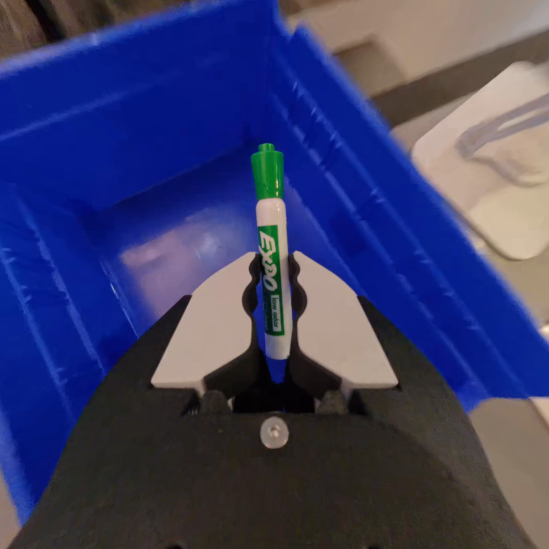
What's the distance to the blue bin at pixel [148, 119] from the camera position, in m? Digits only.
0.164
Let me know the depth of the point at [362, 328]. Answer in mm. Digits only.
79
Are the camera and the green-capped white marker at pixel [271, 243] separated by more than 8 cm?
yes
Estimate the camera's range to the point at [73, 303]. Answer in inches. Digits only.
5.6
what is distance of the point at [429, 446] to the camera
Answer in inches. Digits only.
2.0
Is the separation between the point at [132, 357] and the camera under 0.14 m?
yes
